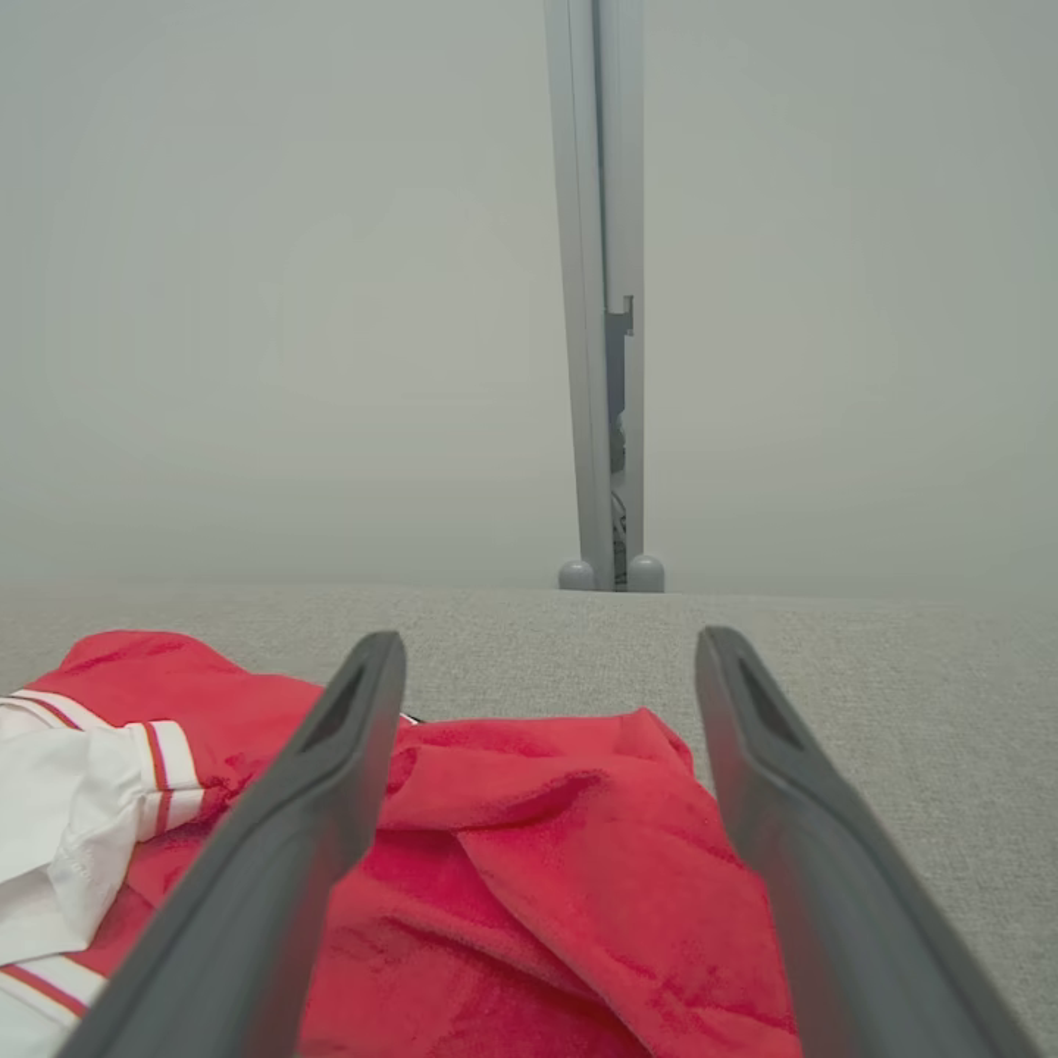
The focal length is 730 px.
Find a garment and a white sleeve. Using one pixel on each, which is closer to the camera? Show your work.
Garment: pixel (550, 927), depth ≈ 17.8 cm
White sleeve: pixel (41, 788), depth ≈ 27.3 cm
Compare the depths: 17.8 < 27.3
Closer: garment
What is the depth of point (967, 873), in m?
0.256
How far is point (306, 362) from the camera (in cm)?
72.3
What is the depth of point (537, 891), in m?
0.192
